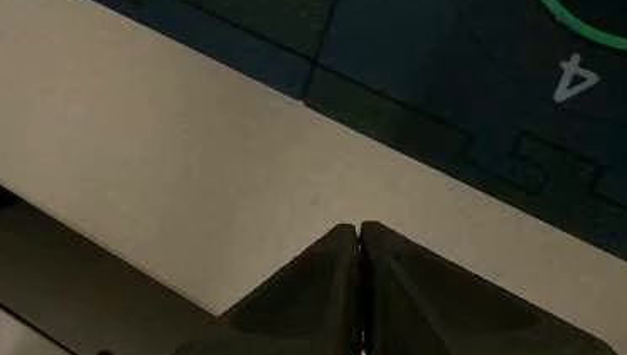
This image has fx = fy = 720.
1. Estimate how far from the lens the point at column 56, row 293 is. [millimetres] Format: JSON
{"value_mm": 470}
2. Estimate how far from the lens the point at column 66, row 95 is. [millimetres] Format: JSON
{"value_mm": 296}
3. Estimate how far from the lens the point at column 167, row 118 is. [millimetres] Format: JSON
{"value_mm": 279}
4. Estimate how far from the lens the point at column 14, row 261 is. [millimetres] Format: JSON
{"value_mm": 480}
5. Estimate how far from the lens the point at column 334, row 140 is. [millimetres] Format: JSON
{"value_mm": 252}
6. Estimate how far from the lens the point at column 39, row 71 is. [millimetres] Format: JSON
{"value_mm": 298}
